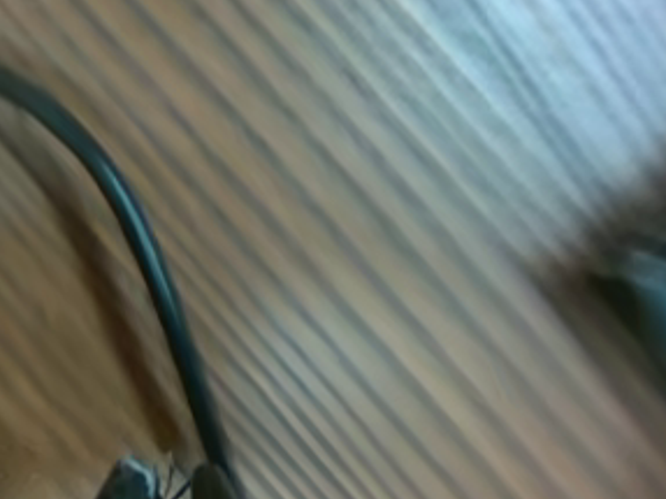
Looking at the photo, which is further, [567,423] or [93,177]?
[567,423]

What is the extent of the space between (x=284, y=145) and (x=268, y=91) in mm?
11

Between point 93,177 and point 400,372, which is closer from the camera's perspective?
point 93,177

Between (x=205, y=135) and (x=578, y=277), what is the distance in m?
0.09

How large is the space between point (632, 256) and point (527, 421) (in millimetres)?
42

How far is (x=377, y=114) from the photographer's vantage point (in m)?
0.16

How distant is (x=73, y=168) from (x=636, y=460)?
142 millimetres

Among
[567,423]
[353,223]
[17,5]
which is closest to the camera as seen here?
[17,5]

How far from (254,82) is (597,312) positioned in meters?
0.09

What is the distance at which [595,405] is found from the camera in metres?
0.18

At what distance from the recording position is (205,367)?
15.6cm

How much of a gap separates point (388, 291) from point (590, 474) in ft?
0.21

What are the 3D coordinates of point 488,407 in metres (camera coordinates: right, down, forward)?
(0.033, 0.035, 0.176)

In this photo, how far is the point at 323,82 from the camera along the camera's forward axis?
156 mm

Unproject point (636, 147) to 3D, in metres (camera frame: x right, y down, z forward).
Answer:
(0.064, -0.022, 0.178)

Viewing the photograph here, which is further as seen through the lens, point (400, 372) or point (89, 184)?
point (400, 372)

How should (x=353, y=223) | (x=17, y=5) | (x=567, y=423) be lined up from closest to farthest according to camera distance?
(x=17, y=5) → (x=353, y=223) → (x=567, y=423)

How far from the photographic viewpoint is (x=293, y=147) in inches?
6.14

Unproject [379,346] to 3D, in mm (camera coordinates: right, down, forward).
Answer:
(9, 21, 167)

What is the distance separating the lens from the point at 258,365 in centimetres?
16.0

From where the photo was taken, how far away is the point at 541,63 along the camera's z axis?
0.554ft

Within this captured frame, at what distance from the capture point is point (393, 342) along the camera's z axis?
6.61 inches

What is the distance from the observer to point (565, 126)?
172 millimetres
